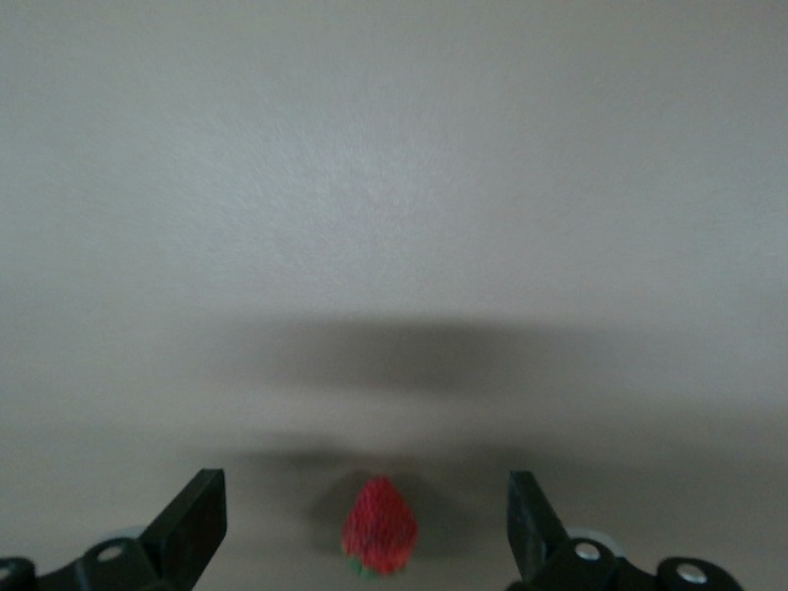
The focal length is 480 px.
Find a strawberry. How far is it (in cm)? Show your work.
Position in the image: (378, 532)
Edges: (349, 514), (413, 545)
Span in pixels = √((413 - 349)² + (545 - 514)²) = 71 px
Real span ≈ 3.1 cm
Depth = focal length · real span / span in pixels = 480 · 3.1 / 71 = 21.0 cm
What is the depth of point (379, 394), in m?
0.220
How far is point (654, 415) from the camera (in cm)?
22.5
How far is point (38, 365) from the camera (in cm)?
21.3
